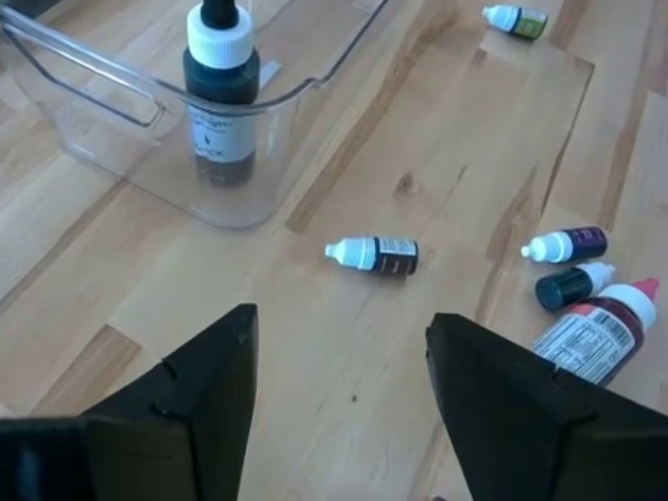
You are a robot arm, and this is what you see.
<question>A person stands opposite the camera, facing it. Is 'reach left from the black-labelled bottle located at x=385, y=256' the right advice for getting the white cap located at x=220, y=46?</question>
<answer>no</answer>
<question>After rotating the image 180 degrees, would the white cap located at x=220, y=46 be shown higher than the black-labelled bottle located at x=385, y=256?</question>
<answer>no</answer>
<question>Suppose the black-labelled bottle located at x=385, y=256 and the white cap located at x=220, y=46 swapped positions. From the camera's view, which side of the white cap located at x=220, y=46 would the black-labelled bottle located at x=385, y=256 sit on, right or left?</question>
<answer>left</answer>
